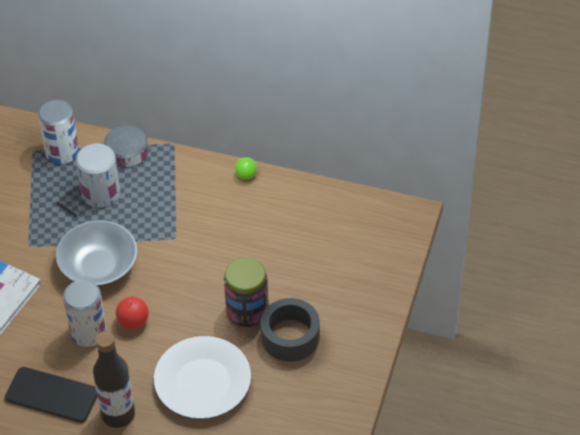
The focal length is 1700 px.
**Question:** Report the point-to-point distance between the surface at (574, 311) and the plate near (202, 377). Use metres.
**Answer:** 1.42 m or so.

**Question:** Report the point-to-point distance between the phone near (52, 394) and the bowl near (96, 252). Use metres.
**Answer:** 0.32 m or so.

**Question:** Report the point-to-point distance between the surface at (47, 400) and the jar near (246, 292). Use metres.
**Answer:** 0.40 m or so.

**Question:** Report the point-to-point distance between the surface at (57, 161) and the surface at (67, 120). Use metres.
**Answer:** 0.11 m or so.

